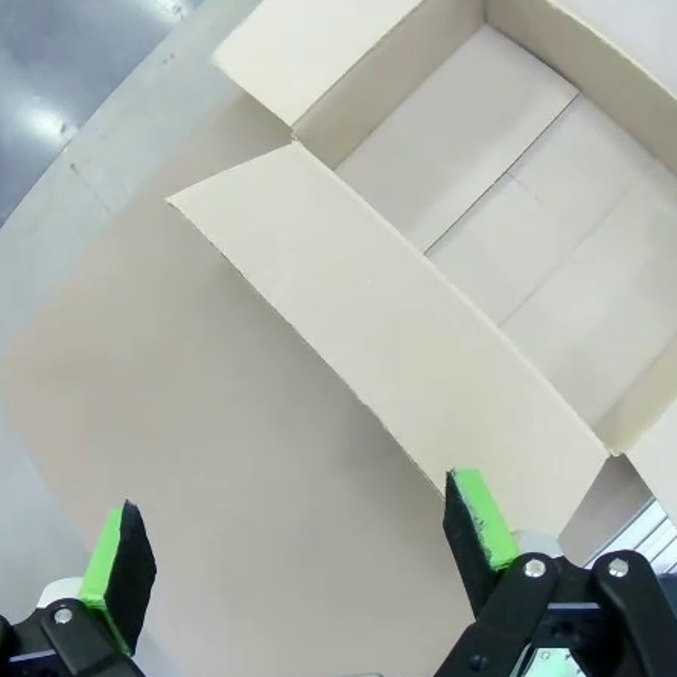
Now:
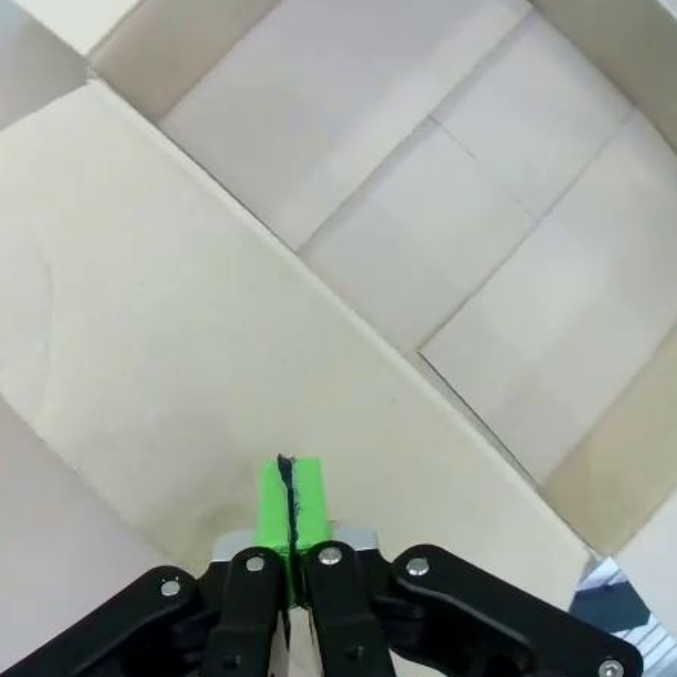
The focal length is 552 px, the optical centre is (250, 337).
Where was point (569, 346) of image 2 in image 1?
[607, 328]
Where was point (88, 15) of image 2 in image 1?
[293, 100]
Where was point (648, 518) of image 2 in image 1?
[650, 424]
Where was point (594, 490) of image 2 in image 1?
[620, 422]
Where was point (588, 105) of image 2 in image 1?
[618, 159]
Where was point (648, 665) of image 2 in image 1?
out of view
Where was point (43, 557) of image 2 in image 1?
[214, 479]
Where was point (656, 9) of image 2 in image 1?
[648, 83]
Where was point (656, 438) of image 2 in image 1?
[664, 382]
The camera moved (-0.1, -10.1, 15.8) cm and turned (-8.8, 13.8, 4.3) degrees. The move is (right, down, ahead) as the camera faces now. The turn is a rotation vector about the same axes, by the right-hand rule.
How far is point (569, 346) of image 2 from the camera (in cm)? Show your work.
Same point in image 1: (607, 328)
Lens distortion: too large to triangulate
Depth ≈ 31.3 cm
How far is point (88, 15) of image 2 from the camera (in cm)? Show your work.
Same point in image 1: (293, 100)
Lens distortion: too large to triangulate
Depth ≈ 23.0 cm
